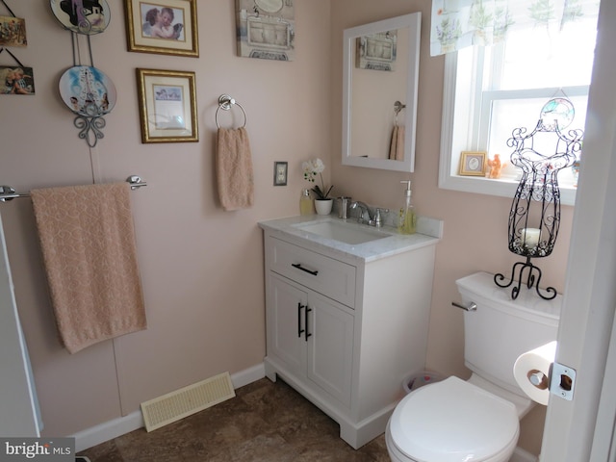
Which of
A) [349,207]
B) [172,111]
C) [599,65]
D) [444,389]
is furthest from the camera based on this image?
[349,207]

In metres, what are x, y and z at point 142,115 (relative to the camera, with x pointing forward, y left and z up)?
(1.91, 0.72, 0.50)

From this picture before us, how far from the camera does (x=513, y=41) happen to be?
1798mm

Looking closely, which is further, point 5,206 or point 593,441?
point 5,206

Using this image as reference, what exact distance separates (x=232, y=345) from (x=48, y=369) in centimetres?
89

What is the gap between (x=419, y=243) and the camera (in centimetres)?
201

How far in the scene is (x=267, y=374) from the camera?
256cm

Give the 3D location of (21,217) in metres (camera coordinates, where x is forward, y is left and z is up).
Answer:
(1.71, 1.12, 0.05)

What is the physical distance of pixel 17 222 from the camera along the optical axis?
1706mm

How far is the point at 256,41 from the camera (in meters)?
2.17

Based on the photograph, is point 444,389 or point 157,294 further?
point 157,294

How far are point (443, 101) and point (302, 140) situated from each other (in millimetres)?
821

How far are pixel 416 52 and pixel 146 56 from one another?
3.93 ft

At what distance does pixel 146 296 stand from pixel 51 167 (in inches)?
27.7

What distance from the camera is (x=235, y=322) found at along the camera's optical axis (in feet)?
7.91

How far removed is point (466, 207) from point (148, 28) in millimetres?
1584

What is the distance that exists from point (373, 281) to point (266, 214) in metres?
0.82

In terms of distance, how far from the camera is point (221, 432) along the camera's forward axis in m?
2.12

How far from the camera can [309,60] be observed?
241 cm

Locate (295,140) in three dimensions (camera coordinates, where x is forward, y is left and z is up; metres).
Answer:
(2.44, 0.07, 0.51)

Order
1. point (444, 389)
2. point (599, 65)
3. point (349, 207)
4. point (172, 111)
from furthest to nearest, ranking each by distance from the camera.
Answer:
1. point (349, 207)
2. point (172, 111)
3. point (444, 389)
4. point (599, 65)

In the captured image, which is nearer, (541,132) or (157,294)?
(541,132)

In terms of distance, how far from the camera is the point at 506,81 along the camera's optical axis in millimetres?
1852
